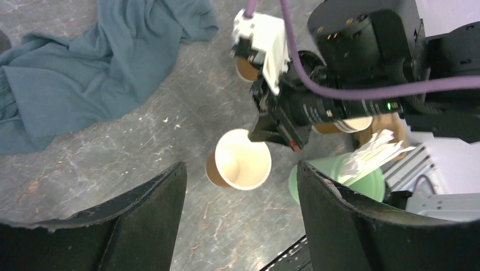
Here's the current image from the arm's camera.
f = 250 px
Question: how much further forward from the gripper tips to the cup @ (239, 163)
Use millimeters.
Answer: 124 mm

